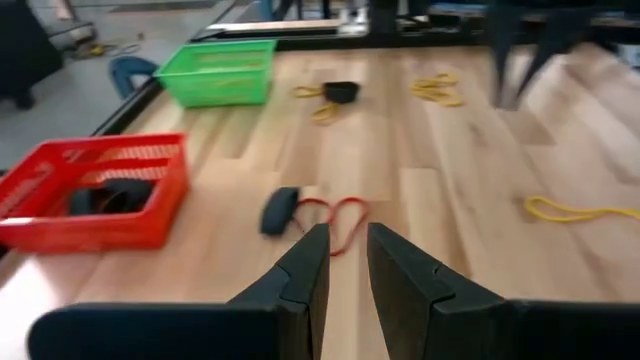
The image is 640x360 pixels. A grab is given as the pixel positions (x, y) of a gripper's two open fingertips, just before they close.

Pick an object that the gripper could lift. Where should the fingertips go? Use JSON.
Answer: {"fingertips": [[259, 209], [302, 217]]}

